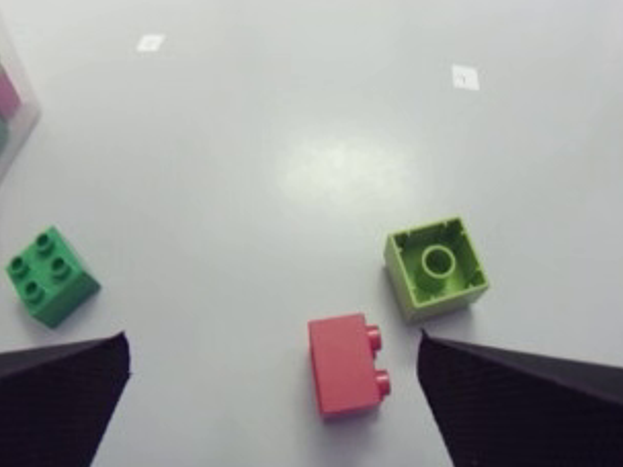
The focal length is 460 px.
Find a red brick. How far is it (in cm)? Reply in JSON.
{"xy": [349, 363], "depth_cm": 14.3}
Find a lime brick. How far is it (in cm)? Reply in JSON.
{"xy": [433, 263], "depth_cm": 17.7}
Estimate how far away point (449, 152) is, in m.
0.215
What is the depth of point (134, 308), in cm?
19.3
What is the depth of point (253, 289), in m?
0.192
